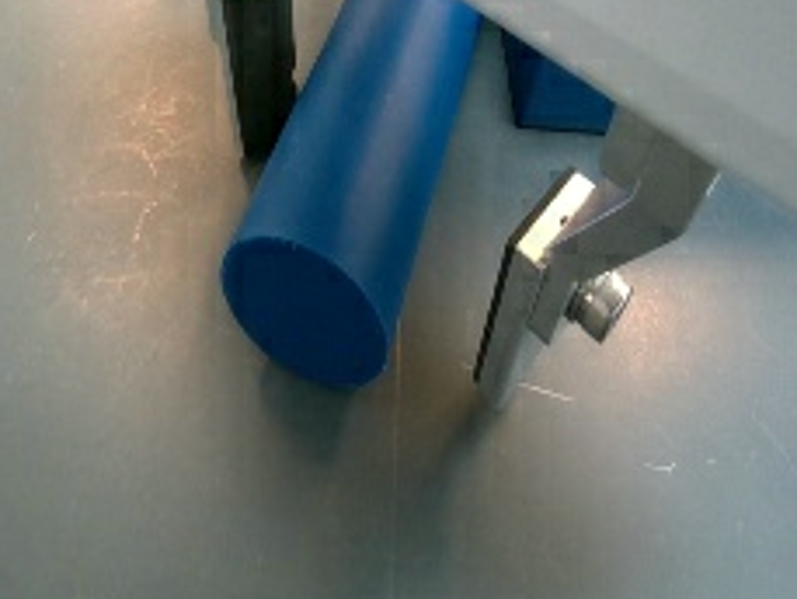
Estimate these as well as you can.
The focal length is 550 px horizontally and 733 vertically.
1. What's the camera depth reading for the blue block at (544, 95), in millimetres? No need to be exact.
Close to 171 mm.
